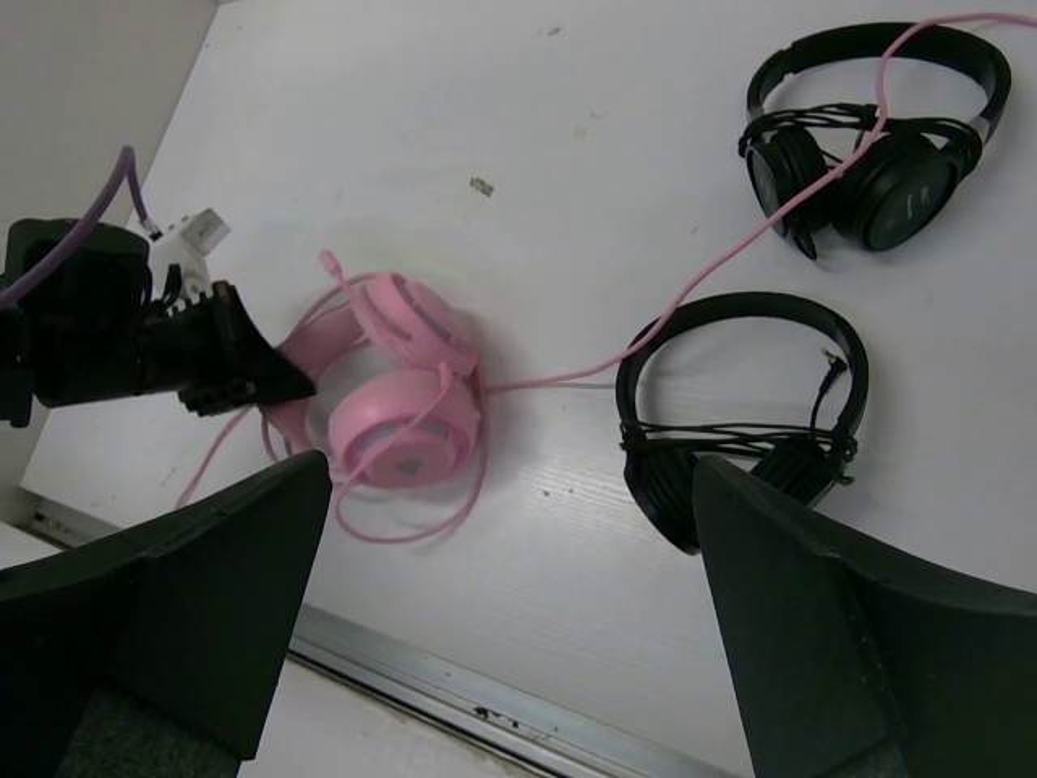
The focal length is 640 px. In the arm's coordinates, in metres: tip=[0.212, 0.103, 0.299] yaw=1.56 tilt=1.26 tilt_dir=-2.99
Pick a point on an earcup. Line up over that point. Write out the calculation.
Earcup: at (418, 457)
Spot straight below the gripper: (732, 559)
Offset right in the picture ≈ -0.193 m
Offset up in the picture ≈ 0.069 m
Picture right, in the arm's axes = (cos(yaw), sin(yaw)) = (cos(1.56), sin(1.56)) = (0.011, 1.000)
Picture up, in the arm's axes = (-sin(yaw), cos(yaw)) = (-1.000, 0.011)
Move = offset right × picture right + offset up × picture up = -0.193 × (0.011, 1.000) + 0.069 × (-1.000, 0.011) = (-0.071, -0.192) m
New position = tip + move = (0.212, 0.103) + (-0.071, -0.192) = (0.141, -0.089) m
Length of the move = √((-0.071)² + (-0.192)²) = 0.205 m
Lined up before moving (within 0.02 m)? 0.205 ≥ 0.02, so no
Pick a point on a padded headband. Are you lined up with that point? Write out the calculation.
Padded headband: at (956, 49)
Spot straight below the gripper: (732, 559)
Offset right in the picture ≈ 0.177 m
Offset up in the picture ≈ 0.312 m
Picture right, in the arm's axes = (cos(yaw), sin(yaw)) = (cos(1.56), sin(1.56)) = (0.011, 1.000)
Picture up, in the arm's axes = (-sin(yaw), cos(yaw)) = (-1.000, 0.011)
Move = offset right × picture right + offset up × picture up = 0.177 × (0.011, 1.000) + 0.312 × (-1.000, 0.011) = (-0.310, 0.180) m
New position = tip + move = (0.212, 0.103) + (-0.310, 0.180) = (-0.098, 0.283) m
Length of the move = √((-0.310)² + 0.180²) = 0.358 m
Lined up (within 0.02 m)? 0.358 ≥ 0.02, so no
